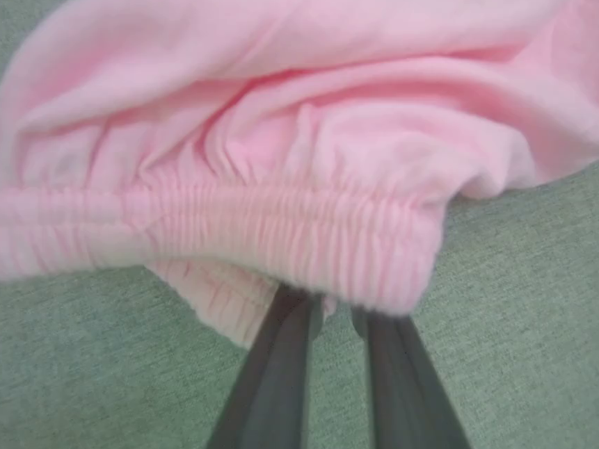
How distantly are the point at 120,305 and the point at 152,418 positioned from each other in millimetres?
39

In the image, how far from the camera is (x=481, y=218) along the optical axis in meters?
0.14

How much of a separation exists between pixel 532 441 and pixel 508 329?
4.3 cm

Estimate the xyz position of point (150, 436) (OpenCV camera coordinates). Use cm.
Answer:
(-5.0, 7.1, 11.8)

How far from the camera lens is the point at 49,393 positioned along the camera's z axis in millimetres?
119

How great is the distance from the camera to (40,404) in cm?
11.8

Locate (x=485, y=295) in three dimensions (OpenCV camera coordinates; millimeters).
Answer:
(72, 28, 130)

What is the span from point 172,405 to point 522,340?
0.13m

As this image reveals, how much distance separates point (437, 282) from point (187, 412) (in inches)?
3.96

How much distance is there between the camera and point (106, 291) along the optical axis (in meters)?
0.12

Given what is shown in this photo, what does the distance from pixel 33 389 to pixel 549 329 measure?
18.9 centimetres

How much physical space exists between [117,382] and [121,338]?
1.5cm

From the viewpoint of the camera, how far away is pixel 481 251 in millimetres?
133

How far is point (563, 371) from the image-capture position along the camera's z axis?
0.13m

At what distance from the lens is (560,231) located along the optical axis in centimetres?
13.6

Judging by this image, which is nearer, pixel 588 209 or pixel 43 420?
pixel 43 420

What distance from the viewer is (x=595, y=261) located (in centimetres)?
13.5

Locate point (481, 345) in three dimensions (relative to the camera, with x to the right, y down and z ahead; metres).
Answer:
(0.069, 0.046, 0.128)

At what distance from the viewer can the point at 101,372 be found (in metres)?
0.12
